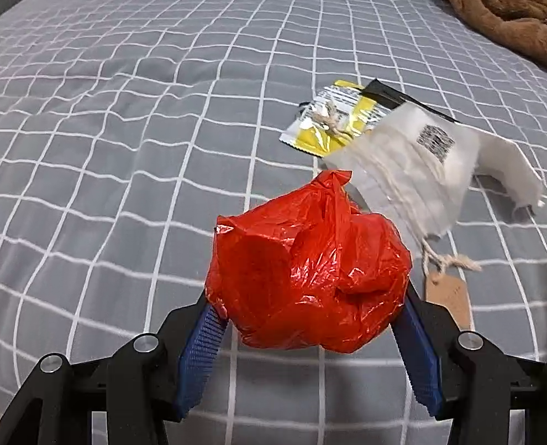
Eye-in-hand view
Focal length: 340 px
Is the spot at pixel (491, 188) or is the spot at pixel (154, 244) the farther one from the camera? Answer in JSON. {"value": "spot at pixel (491, 188)"}
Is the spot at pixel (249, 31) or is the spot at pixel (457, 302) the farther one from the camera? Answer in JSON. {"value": "spot at pixel (249, 31)"}
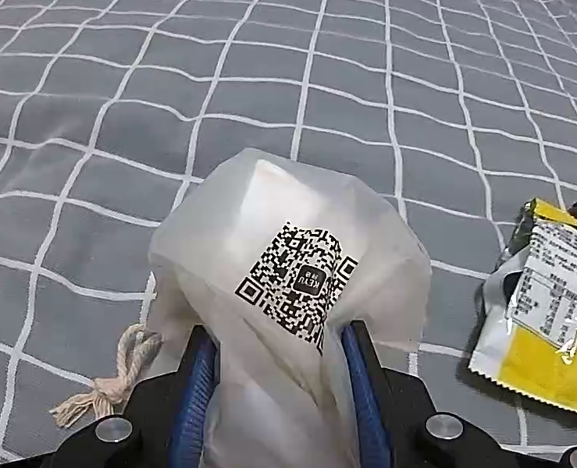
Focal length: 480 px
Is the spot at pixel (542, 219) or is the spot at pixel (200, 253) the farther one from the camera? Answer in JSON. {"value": "spot at pixel (542, 219)"}
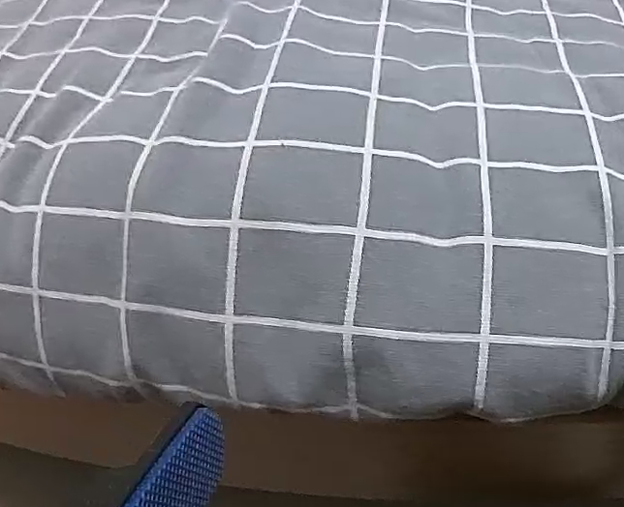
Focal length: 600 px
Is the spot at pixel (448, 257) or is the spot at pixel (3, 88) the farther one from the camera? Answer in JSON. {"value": "spot at pixel (3, 88)"}
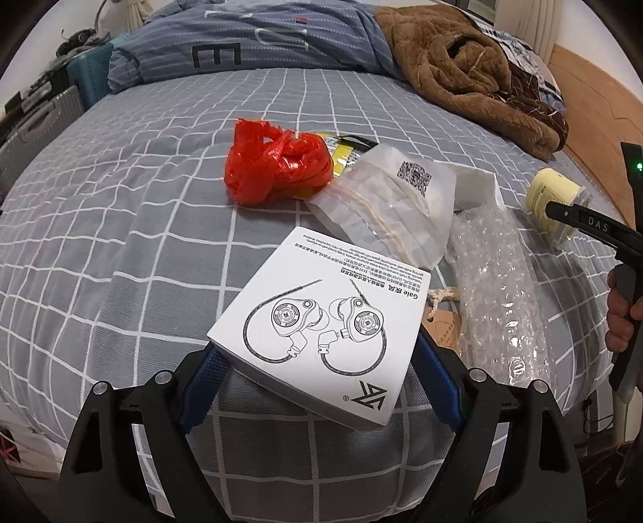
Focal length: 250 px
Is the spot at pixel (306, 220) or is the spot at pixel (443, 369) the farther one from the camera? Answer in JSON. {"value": "spot at pixel (306, 220)"}
